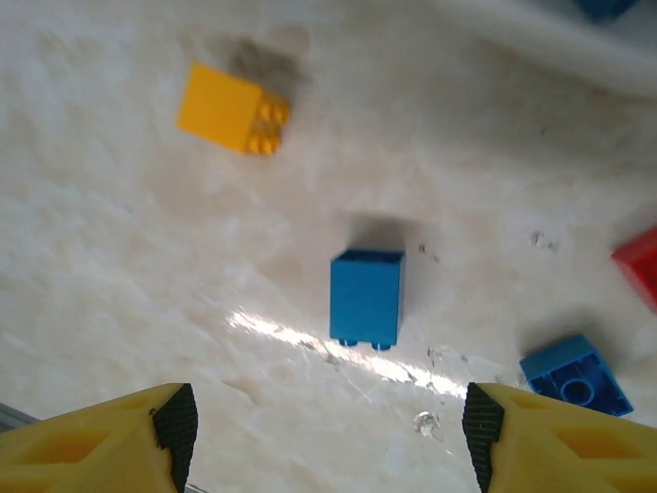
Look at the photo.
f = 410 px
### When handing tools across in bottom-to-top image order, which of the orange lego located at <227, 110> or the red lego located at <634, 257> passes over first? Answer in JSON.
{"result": "the red lego"}

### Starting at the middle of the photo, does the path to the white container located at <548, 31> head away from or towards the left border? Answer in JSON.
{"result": "away from"}

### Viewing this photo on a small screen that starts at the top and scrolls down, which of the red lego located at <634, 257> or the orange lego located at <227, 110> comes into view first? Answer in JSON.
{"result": "the orange lego"}

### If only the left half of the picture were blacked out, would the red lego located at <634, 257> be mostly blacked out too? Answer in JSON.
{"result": "no"}

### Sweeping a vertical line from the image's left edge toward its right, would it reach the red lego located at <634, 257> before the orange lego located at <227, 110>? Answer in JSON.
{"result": "no"}

